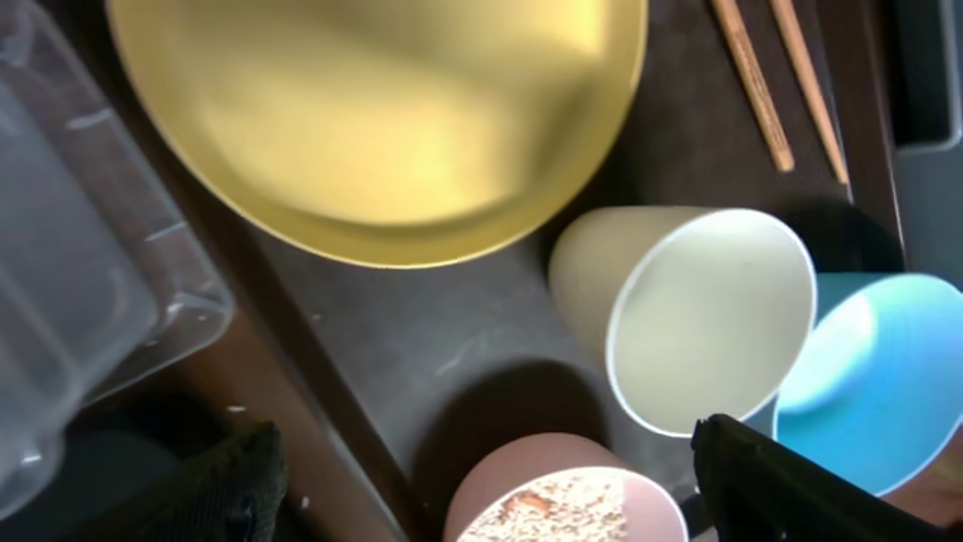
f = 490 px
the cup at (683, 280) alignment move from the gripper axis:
8.6 cm right, then 2.3 cm down
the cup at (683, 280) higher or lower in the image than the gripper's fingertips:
Higher
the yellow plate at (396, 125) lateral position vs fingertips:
3.5 cm left
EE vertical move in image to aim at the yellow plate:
Up
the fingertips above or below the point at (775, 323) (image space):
Below
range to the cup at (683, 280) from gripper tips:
14.6 cm
